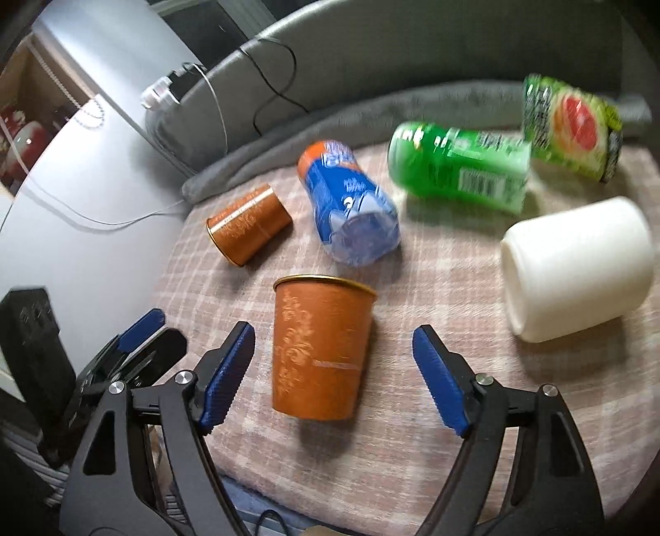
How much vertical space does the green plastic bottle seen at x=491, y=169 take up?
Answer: About 6.6 cm
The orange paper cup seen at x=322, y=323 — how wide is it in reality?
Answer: About 5.7 cm
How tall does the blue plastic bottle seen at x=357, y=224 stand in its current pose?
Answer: About 6.4 cm
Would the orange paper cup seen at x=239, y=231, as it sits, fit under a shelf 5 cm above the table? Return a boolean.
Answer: False
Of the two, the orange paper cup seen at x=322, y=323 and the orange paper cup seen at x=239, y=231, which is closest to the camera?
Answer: The orange paper cup seen at x=322, y=323
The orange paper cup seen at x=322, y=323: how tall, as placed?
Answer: About 7.0 cm
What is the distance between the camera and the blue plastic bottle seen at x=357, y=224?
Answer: About 17.3 cm
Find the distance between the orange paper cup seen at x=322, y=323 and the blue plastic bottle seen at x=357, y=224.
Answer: About 7.3 cm
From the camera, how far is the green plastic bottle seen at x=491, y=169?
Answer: About 14.5 cm
